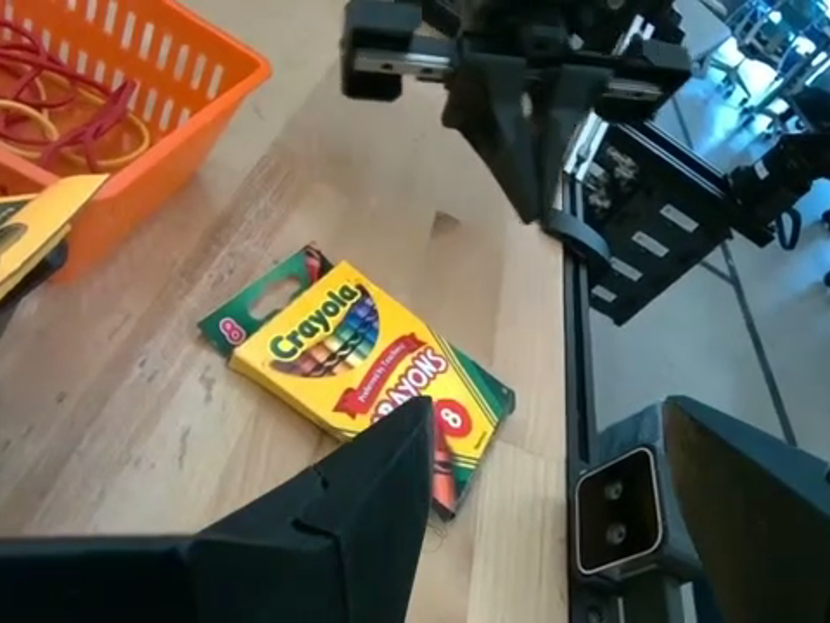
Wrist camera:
The lateral and vertical move bringing the gripper in line with the orange tray at [139, 40] is 6.1 in left and 3.3 in up.
The gripper's remaining advance to be level with the yellow-and-green crayon box at [346, 355] is 4.2 in.
Compared with the jaws, the yellow-and-green crayon box at [346, 355] is off to the left.
The orange tray at [139, 40] lies ahead of the gripper tips, along the gripper axis, by 6.0 in.
